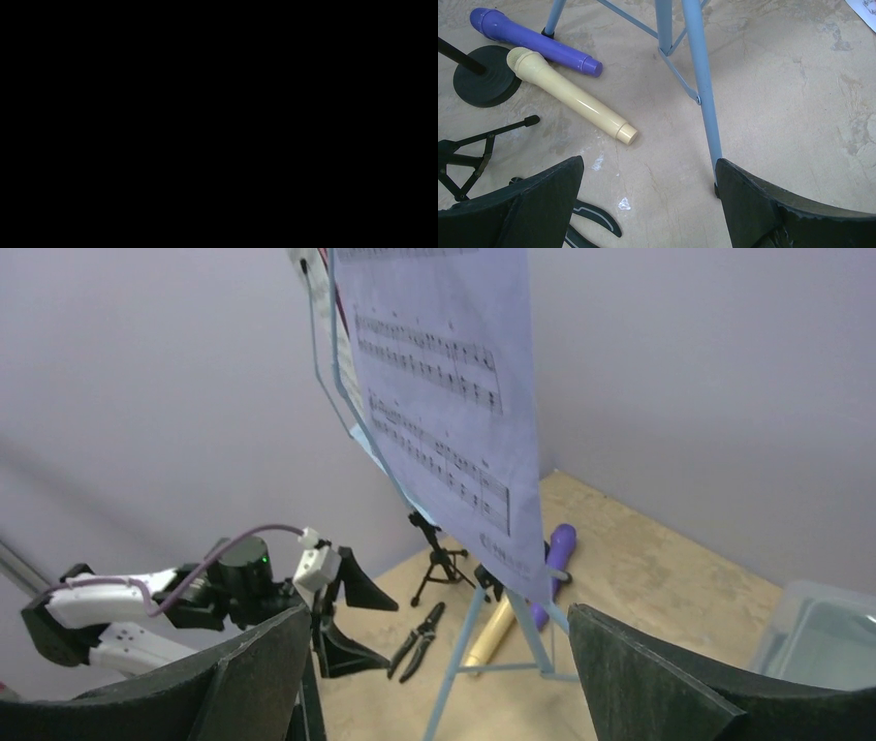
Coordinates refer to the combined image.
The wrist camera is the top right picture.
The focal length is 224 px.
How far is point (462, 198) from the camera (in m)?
0.273
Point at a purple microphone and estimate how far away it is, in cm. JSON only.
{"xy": [536, 42], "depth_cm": 35.3}
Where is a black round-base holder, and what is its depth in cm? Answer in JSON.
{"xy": [485, 76], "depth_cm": 35.5}
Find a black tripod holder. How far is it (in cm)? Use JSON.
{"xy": [488, 136], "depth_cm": 29.3}
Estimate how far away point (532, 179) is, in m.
0.100
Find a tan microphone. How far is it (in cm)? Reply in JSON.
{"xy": [570, 97], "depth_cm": 32.2}
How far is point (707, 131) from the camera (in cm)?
23.1
